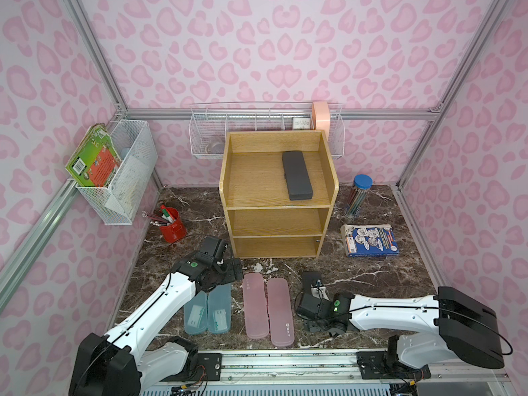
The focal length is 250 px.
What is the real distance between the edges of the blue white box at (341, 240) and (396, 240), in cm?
21.6
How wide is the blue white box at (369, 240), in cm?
14.0
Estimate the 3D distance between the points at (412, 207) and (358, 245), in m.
0.42
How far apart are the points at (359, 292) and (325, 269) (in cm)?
14.1
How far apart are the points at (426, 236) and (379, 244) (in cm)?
26.8
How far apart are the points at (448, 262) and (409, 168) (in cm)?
44.0
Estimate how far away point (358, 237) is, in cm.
101.3
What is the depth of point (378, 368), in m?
0.74
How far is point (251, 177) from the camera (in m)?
0.81
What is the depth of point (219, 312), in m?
0.84
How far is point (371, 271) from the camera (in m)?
0.95
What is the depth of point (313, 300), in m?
0.66
